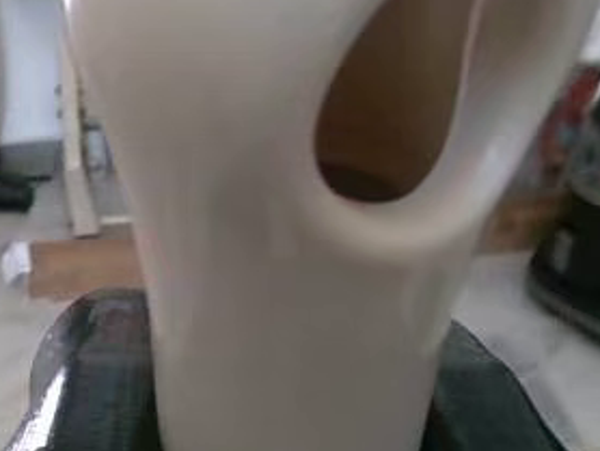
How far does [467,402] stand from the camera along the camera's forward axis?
72mm

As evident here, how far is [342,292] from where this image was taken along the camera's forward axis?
2.18 inches

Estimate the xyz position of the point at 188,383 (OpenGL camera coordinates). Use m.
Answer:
(-0.008, -0.011, -0.059)

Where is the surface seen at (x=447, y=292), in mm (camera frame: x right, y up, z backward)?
(10, -5, -59)

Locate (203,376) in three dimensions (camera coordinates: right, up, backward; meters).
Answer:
(-0.006, -0.010, -0.058)

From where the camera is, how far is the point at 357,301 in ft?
0.183

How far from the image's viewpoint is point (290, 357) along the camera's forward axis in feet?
0.184

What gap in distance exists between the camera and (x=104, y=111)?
2.27 inches

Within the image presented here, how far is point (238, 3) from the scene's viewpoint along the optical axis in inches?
2.09

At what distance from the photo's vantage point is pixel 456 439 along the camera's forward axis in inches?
2.70

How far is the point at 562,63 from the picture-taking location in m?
0.063

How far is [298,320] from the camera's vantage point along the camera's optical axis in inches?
2.18
